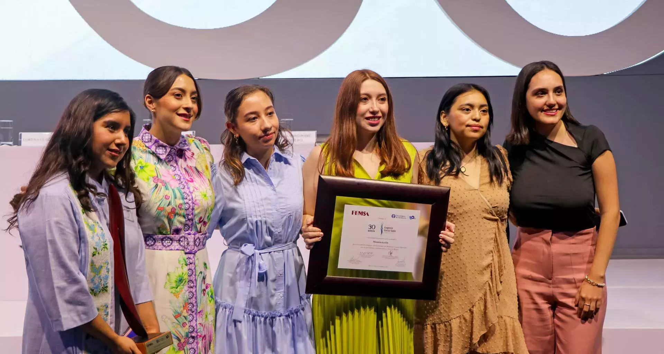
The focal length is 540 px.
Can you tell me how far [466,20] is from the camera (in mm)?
4145

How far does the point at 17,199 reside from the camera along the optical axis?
1.61m

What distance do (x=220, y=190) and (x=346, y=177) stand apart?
0.57 m

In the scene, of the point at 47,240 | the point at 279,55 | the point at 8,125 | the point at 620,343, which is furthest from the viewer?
the point at 8,125

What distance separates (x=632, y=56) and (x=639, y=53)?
0.05 meters

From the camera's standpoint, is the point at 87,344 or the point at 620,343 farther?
the point at 620,343

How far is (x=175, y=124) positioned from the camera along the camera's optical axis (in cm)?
217

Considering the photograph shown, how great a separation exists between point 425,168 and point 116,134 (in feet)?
4.37

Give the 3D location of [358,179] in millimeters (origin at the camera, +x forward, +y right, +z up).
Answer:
(2100, 104, -10)

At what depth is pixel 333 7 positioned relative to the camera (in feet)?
13.3

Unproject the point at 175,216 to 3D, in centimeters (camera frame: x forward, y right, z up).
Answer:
(210, -61, -15)

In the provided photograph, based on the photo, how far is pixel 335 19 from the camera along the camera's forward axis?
13.3 ft

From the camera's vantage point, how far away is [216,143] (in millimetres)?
5129

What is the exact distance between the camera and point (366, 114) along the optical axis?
7.41ft

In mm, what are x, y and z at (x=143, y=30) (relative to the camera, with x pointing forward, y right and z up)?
(4004, -1392, 1083)

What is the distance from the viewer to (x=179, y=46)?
13.2 ft

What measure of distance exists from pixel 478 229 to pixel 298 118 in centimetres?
308

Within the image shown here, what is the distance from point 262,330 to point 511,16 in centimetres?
321

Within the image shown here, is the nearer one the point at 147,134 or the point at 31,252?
the point at 31,252

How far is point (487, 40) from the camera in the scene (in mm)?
4156

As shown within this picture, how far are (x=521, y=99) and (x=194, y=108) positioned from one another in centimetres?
149

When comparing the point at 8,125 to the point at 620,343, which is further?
the point at 8,125

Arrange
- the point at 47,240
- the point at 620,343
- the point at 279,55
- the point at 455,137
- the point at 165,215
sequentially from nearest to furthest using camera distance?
1. the point at 47,240
2. the point at 165,215
3. the point at 455,137
4. the point at 620,343
5. the point at 279,55
